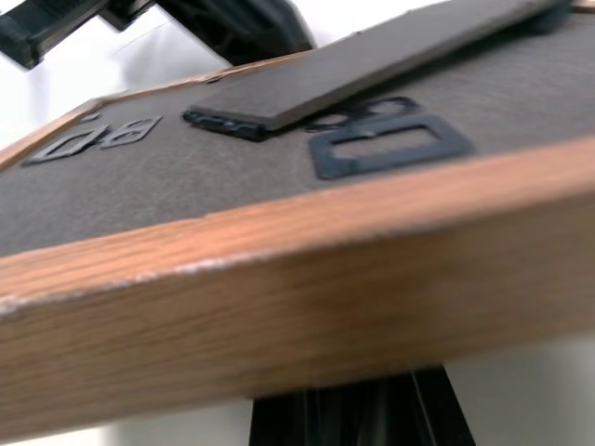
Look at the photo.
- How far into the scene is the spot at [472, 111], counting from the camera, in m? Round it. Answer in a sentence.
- Measured from the camera, the spot at [472, 111] is 0.08 m away.
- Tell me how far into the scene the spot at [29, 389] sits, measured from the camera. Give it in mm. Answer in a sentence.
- From the viewpoint of this photo, the spot at [29, 389] is 62 mm away.
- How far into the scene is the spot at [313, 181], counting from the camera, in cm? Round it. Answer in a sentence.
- From the lens, the spot at [313, 181] is about 7 cm away.
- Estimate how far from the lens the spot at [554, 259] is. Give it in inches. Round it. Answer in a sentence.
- From the viewpoint of this photo, the spot at [554, 259] is 2 in away.
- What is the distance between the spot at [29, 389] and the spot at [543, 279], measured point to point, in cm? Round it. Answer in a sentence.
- Taking depth into account, the spot at [29, 389] and the spot at [543, 279] are 8 cm apart.
